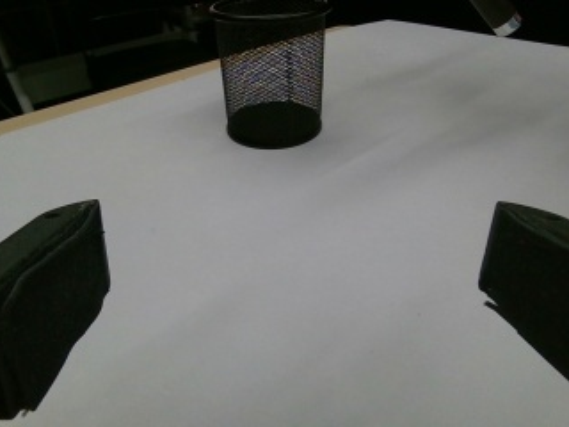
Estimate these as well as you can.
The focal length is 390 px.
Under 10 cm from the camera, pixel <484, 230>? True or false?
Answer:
false
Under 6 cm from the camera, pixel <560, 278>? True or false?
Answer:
false
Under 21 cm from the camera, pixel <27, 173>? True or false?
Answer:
false
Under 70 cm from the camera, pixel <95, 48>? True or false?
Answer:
false
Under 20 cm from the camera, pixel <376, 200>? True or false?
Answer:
false
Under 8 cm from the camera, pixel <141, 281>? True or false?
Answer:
false
